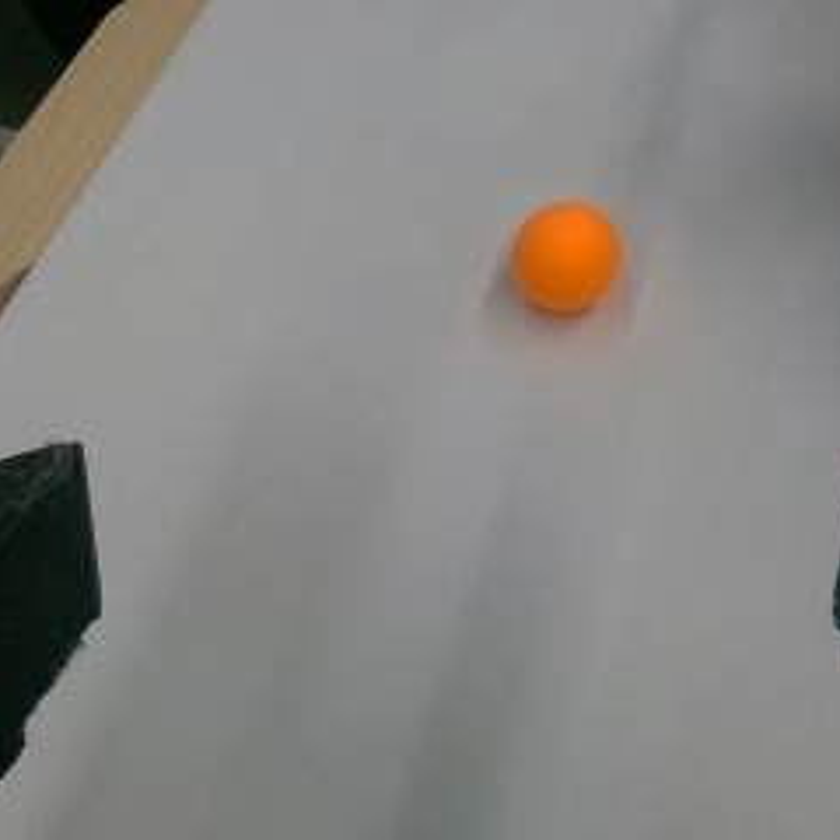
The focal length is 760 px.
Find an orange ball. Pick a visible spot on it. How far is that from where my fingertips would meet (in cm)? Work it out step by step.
Where the fingertips would meet: at (463, 470), depth: about 11.4 cm
Orange ball: at (565, 250), depth: about 26.8 cm
Ahead = object depth - fingertip depth = 26.8 - 11.4 = 15.4 cm
Right of the fingertips: about 4.9 cm
Down from the fingertips: about -6.7 cm
Distance = sqrt(ahead^2 + right^2 + down^2) = sqrt(15.4^2 + 4.9^2 + (-6.7)^2) = 17.5 cm
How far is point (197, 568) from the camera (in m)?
0.277
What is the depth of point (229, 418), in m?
0.305
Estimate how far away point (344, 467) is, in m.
0.285
